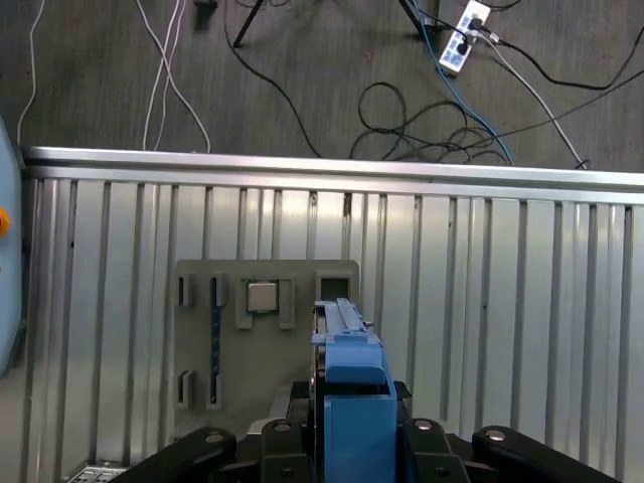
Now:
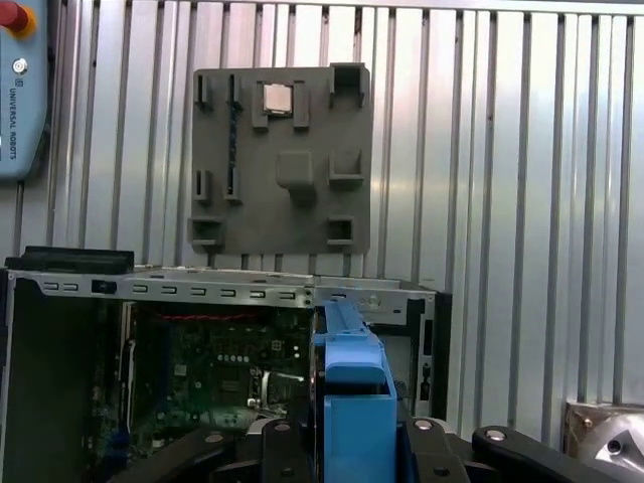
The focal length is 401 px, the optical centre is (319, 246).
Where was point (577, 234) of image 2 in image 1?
[576, 432]
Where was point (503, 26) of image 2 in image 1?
[499, 212]
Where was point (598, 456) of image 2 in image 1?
out of view
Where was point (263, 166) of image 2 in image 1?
[248, 365]
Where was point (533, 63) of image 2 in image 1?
[530, 252]
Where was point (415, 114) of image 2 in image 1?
[406, 306]
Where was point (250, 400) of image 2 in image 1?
out of view
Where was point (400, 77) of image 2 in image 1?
[392, 268]
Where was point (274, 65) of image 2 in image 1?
[259, 256]
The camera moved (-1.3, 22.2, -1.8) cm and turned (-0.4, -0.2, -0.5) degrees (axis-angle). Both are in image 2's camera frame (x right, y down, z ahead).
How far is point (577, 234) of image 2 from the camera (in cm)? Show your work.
Match in image 1: (576, 432)
Lens distortion: small
Corrected for the turn = (576, 432) rotated by (0.4, 0.2, 0.5) degrees = (576, 431)
Shift in y = 431 - 234 = 197 px
Pixels from centre = 431 - 246 = 185 px
Depth = (focal length · move down - pixels from centre · move ahead) / shift = (401 · 22.2 - 185 · (-1.8)) / 197 = (8902.2 - (-333)) / 197 = 9235.2 / 197 = 46.9 cm
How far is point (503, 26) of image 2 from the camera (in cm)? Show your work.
Match in image 1: (499, 212)
Lens distortion: small
Corrected for the turn = (499, 212) rotated by (0.4, 0.2, 0.5) degrees = (501, 211)
Shift in y = 211 - 26 = 185 px
Pixels from centre = 211 - 246 = -35 px
Depth = (focal length · move down - pixels from centre · move ahead) / shift = (401 · 22.2 - (-35) · (-1.8)) / 185 = (8902.2 - 63) / 185 = 8839.2 / 185 = 47.8 cm
